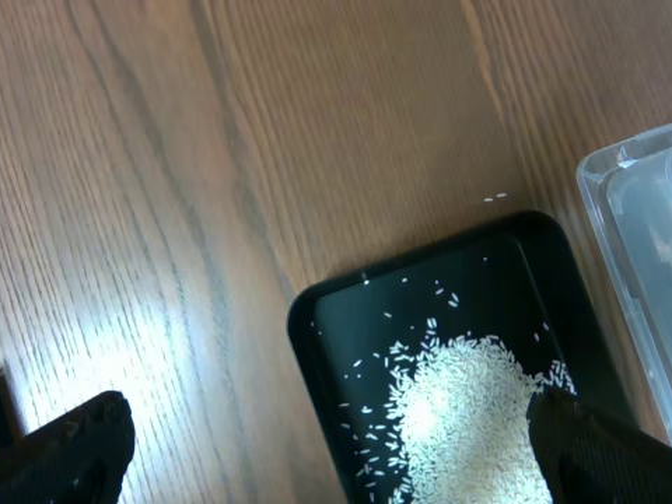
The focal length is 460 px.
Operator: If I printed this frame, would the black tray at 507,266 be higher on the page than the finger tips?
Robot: yes
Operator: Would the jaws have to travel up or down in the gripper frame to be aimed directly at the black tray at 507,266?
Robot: down
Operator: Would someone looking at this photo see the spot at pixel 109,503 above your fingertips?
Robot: no
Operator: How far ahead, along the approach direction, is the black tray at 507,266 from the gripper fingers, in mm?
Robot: 215 millimetres
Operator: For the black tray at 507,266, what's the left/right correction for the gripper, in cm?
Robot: 12.8 centimetres to the right
